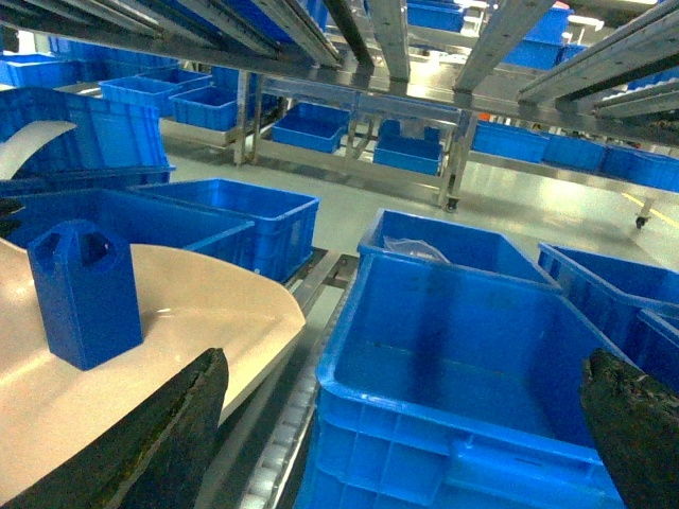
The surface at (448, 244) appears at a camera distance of 106.9 cm.
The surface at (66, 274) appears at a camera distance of 24.5 cm.
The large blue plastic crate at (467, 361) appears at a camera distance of 71.8 cm.
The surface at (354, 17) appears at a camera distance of 62.7 cm.
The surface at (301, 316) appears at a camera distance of 33.2 cm.
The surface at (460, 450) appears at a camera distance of 29.2 cm.
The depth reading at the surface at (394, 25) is 55.8 cm.
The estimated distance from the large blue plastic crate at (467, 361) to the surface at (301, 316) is 47.0 cm.
